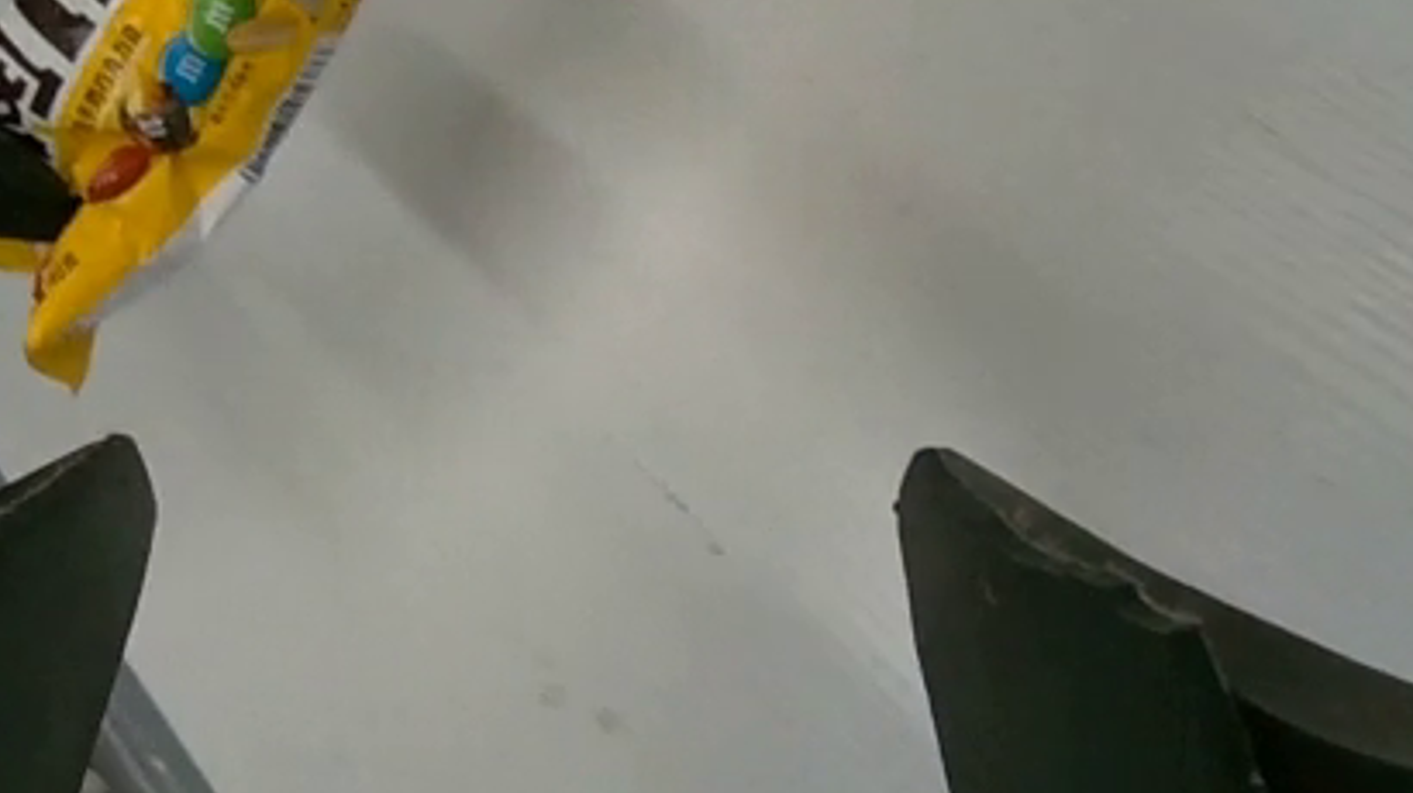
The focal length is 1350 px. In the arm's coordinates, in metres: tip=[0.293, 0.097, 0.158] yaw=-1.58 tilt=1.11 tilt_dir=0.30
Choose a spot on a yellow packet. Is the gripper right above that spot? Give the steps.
Yellow packet: pixel (177, 22)
Spot straight below the gripper: (925, 495)
Gap right in the image ≈ -0.083 m
Gap up in the image ≈ 0.074 m
Image right, in the arm's axes = (cos(yaw), sin(yaw)) = (cos(-1.58), sin(-1.58)) = (-0.009, -1.000)
Image up, in the arm's axes = (-sin(yaw), cos(yaw)) = (1.000, -0.009)
Move = gap right × image right + gap up × image up = -0.083 × (-0.009, -1.000) + 0.074 × (1.000, -0.009) = (0.075, 0.082) m
New position = tip + move = (0.293, 0.097) + (0.075, 0.082) = (0.368, 0.179) m
Length of the move = √(0.075² + 0.082²) = 0.111 m
Lined up (within 0.02 m)? 0.111 ≥ 0.02, so no
